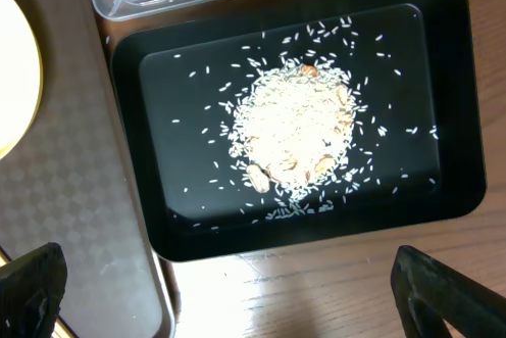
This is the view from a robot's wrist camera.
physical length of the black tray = 27.8 cm
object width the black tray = 19.6 cm
